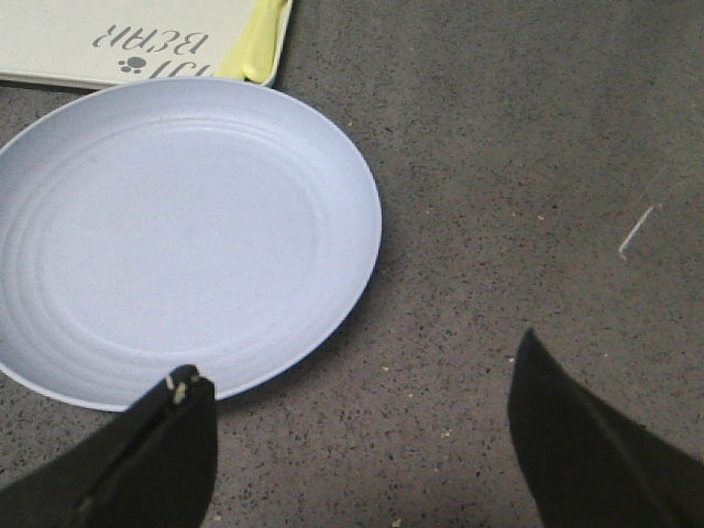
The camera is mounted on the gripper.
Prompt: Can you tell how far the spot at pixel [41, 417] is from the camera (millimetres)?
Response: 263 millimetres

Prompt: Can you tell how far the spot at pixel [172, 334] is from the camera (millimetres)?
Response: 286 millimetres

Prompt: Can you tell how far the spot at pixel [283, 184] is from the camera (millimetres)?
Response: 346 millimetres

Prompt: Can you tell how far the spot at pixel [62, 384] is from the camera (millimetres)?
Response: 246 millimetres

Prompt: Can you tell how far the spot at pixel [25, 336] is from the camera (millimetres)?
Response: 271 millimetres

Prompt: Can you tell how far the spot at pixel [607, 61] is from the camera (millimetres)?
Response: 454 millimetres

